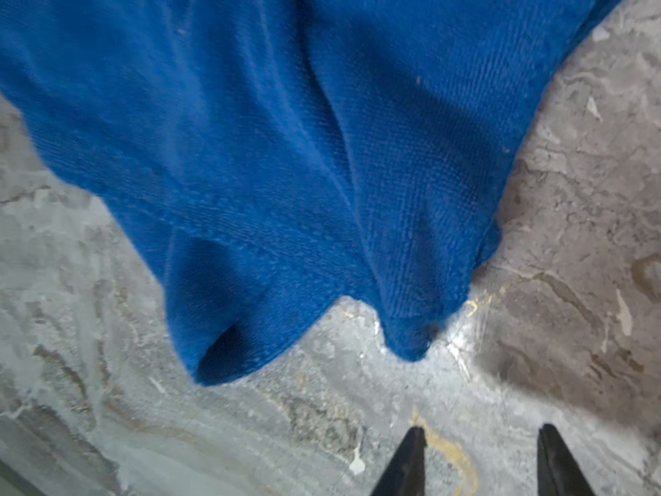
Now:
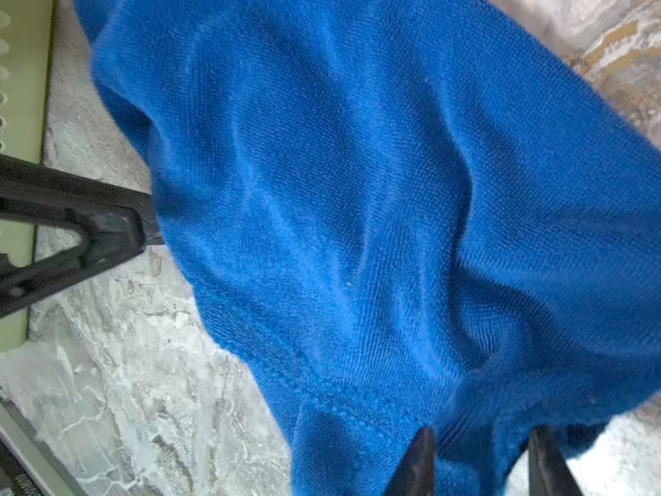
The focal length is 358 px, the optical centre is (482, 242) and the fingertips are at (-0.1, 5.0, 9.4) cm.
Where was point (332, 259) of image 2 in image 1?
[163, 13]
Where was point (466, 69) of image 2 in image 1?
out of view
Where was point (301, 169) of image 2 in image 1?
out of view
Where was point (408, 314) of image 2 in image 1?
[259, 70]
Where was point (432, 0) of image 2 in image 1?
out of view
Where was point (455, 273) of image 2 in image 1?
[300, 2]
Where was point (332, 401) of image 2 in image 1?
[206, 223]
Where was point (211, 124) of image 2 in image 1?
out of view
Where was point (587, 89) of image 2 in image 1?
out of view
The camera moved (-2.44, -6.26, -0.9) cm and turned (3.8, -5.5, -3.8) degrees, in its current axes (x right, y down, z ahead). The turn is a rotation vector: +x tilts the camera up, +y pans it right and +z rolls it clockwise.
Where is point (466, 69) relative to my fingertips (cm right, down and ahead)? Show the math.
Match in image 1: out of view, so can't triangulate
Depth by eye: about 10.7 cm
Right of the camera: about -0.5 cm
Down from the camera: about -4.8 cm
From the fingertips = (right, down, depth) - fingertips = (-0.5, -4.8, 10.7) - (-0.1, 5.0, 9.4) = (-0.4, -9.8, 1.3) cm
Is that point where the fingertips would close? no
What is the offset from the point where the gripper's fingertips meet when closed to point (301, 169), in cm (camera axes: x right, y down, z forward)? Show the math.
Match in image 1: out of view, so can't triangulate
Depth by eye: about 12.0 cm
Right of the camera: about -6.0 cm
Down from the camera: about -2.3 cm
From the fingertips = (right, down, depth) - fingertips = (-6.0, -2.3, 12.0) - (-0.1, 5.0, 9.4) = (-5.9, -7.3, 2.6) cm
Is that point where the fingertips would close? no
